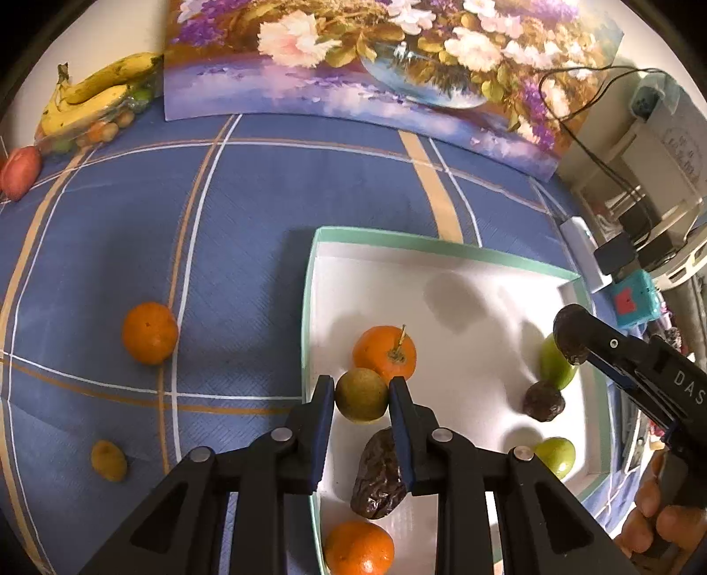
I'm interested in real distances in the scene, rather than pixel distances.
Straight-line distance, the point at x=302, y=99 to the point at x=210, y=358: 28.0cm.
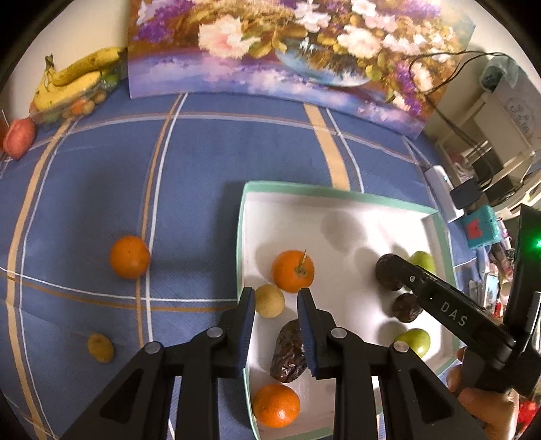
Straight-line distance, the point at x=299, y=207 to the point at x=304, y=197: 1.3cm.
